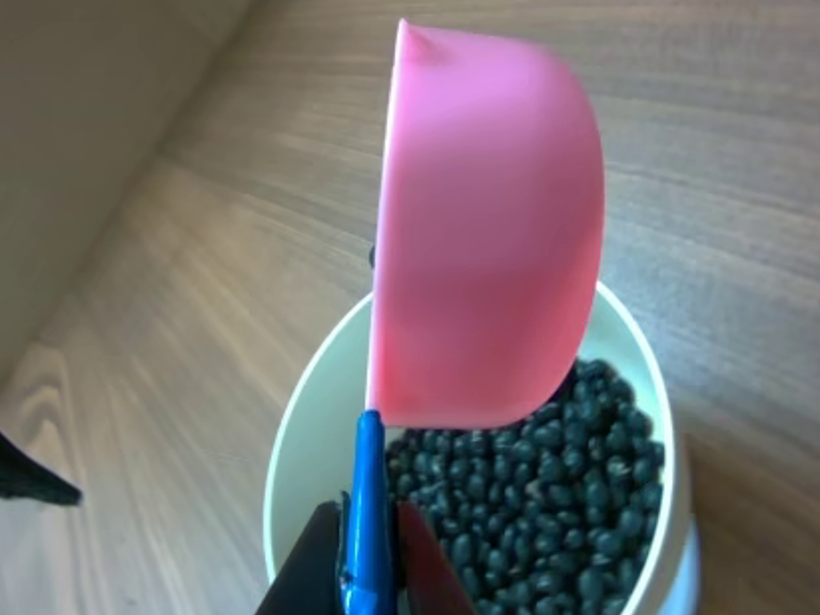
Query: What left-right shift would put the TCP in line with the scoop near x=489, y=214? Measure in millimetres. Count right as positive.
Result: +18
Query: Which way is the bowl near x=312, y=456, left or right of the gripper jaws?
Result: left
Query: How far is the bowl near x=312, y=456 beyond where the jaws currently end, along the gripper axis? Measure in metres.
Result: 0.160
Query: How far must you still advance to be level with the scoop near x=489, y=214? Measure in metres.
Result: 0.023
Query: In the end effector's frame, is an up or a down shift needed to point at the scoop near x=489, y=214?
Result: up
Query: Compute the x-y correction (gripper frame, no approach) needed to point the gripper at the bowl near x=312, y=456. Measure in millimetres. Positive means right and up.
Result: (-27, -113)
